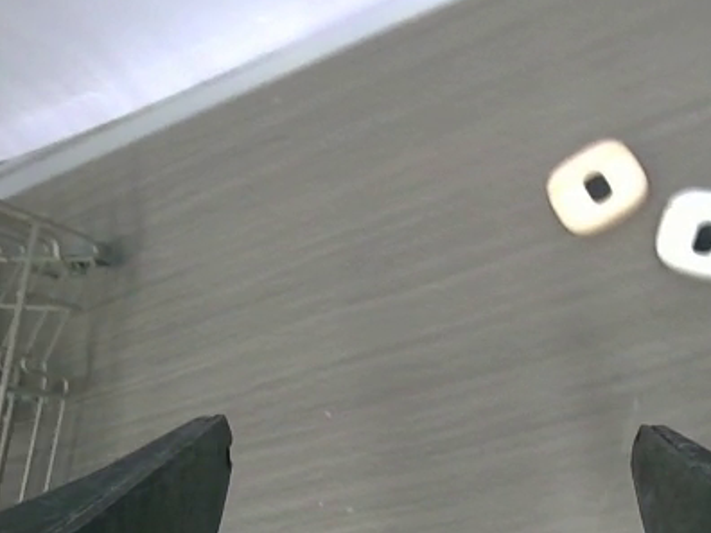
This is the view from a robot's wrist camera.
Q: How far forward of the tool tip is the white charging case @ x=710, y=234, along the tool axis?
[a] 0.20m
[b] 0.34m
A: a
Q: The cream charging case @ x=598, y=187: still ahead of the fingertips after they advance 0.6m in the direction they face?
[a] Yes
[b] No
A: b
Q: How much lateral travel brings the tool tip in line with the white charging case @ x=710, y=234?
[a] left by 0.14m
[b] right by 0.14m
A: b
Q: The cream charging case @ x=598, y=187, relative to the gripper: left side or right side?
[a] left
[b] right
A: b
